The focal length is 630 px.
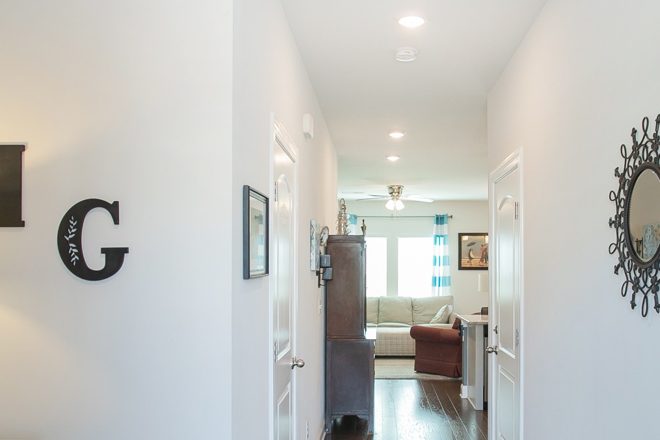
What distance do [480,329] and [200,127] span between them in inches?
196

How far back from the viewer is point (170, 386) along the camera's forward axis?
1978mm

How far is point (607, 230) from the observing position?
2.08m

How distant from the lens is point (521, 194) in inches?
132

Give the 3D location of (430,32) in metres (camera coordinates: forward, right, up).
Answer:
(3.36, 0.54, 0.97)

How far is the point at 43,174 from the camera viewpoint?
2075mm

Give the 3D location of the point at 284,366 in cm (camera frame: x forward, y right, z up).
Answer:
(305, -22, -72)

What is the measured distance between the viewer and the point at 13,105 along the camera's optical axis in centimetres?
212

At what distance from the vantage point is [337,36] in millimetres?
3490

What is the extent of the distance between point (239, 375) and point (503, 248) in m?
2.36

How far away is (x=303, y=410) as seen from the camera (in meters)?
3.80

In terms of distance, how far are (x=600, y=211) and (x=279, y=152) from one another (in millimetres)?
1516

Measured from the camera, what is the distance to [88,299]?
2.03m

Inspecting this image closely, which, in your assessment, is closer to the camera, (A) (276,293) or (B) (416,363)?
(A) (276,293)

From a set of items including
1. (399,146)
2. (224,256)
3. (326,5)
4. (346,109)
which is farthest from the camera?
(399,146)

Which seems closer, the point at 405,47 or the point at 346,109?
the point at 405,47

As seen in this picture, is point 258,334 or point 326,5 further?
point 326,5

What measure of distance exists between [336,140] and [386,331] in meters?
4.41

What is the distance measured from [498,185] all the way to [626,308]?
2283mm

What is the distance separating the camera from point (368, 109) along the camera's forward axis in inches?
198

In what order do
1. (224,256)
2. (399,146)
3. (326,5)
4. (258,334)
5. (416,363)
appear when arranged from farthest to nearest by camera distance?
(416,363)
(399,146)
(326,5)
(258,334)
(224,256)

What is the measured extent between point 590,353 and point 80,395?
174 cm

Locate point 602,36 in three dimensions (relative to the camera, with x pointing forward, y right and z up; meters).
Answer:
(2.19, 0.96, 0.64)
